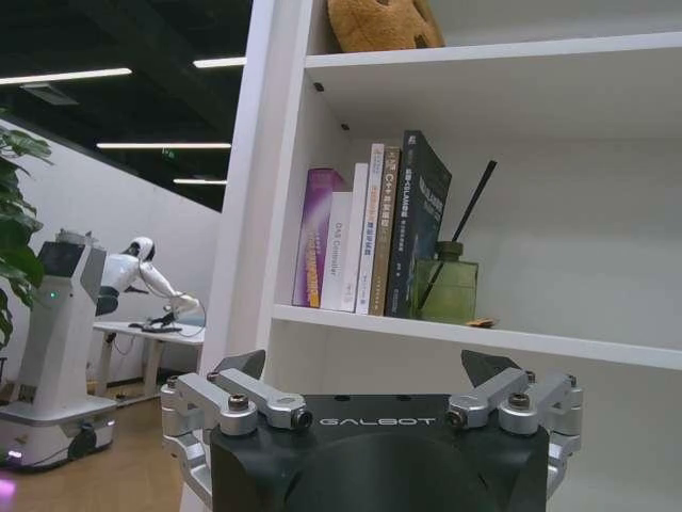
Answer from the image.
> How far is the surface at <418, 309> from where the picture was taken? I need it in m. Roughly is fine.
0.61 m
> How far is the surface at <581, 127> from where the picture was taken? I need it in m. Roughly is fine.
0.65 m
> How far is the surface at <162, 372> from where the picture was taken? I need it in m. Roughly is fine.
4.49 m
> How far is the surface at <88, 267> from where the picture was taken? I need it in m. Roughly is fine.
2.47 m
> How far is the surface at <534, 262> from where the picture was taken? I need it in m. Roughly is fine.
0.69 m
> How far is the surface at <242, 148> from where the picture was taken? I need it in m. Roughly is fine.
0.87 m
